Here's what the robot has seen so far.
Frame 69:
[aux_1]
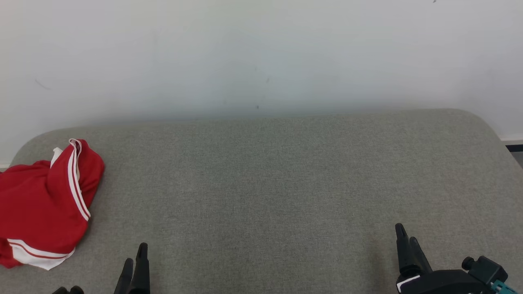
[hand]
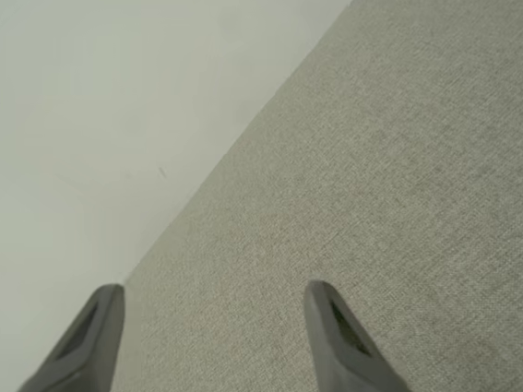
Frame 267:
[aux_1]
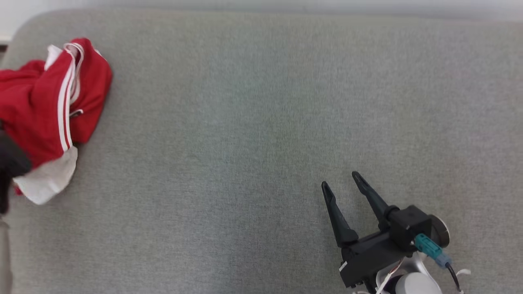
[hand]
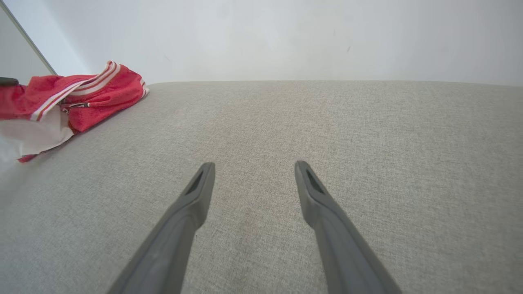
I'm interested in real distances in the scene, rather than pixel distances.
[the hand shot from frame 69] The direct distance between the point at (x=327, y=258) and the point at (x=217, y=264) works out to 0.107 m.
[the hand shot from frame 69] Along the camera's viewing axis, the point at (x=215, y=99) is 0.640 m out.
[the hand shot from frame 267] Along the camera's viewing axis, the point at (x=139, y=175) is 0.221 m out.
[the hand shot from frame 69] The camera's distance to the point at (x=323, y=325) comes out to 0.093 m.
